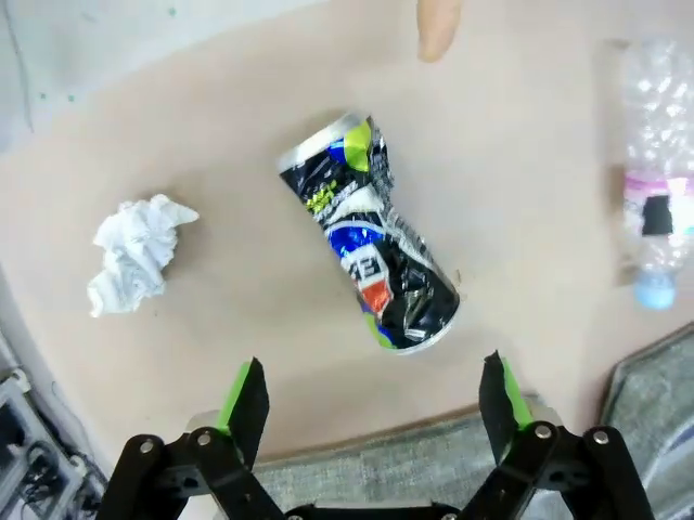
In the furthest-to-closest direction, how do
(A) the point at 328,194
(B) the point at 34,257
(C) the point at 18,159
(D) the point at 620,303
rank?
(D) the point at 620,303, (B) the point at 34,257, (C) the point at 18,159, (A) the point at 328,194

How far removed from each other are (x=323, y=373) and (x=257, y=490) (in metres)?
0.169

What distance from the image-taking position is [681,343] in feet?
0.819

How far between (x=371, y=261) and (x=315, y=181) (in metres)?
0.043

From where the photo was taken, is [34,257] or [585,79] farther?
[34,257]

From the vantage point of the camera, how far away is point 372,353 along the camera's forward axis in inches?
9.59

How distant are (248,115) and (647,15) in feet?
0.899

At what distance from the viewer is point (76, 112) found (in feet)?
0.601

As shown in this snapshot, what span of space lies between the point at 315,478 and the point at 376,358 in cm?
9.9

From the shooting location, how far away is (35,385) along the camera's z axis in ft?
4.268

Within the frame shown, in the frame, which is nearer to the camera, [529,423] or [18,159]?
[529,423]

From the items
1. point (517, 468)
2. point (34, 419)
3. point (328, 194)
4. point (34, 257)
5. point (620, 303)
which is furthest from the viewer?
point (34, 419)

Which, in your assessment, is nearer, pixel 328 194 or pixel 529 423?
pixel 529 423

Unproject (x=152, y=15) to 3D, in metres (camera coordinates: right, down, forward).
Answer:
(-0.112, -0.142, 0.169)

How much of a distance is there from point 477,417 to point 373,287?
5.98 inches

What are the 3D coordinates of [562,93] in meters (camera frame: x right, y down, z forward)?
(0.123, -0.102, 0.192)

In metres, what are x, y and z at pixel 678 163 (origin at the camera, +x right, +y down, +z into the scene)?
(0.191, -0.061, 0.167)

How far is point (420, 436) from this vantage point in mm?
260

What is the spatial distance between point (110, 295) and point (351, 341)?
0.144m

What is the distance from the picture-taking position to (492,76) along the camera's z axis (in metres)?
0.190

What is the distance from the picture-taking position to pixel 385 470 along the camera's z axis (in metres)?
0.239

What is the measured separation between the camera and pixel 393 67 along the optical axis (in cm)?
18.7

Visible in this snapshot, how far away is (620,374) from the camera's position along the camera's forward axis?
0.851ft
